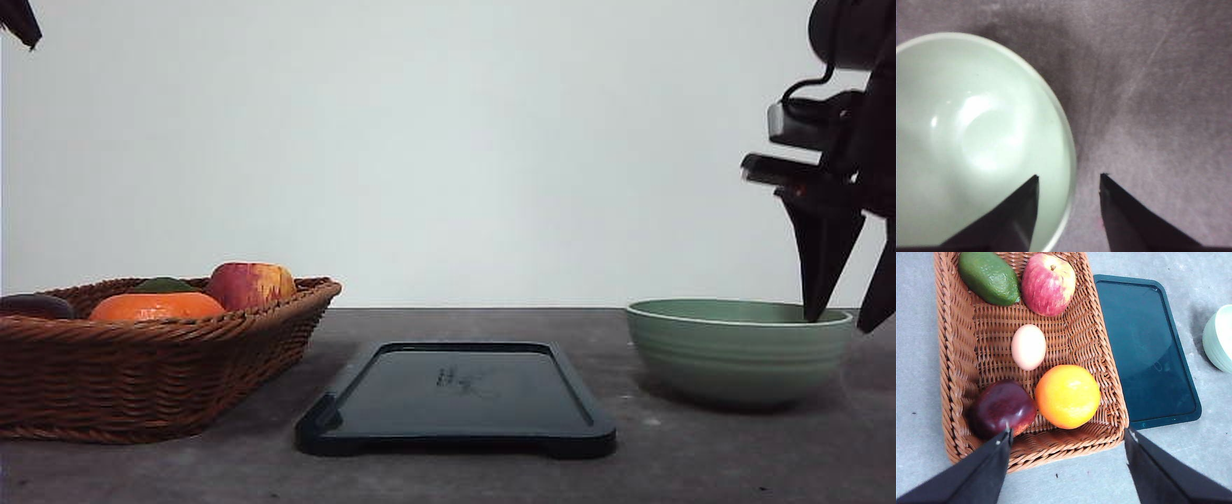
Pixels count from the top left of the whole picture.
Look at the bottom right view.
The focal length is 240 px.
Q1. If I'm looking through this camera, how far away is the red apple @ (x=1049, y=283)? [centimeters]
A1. 29.2 cm

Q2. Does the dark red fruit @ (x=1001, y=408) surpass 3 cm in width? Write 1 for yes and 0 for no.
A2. 1

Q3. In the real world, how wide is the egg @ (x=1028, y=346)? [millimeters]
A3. 43 mm

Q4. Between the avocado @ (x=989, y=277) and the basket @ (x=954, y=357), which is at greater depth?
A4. the avocado

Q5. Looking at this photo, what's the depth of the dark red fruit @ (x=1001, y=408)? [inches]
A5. 9.2 in

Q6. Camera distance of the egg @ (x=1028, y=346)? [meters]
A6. 0.289 m

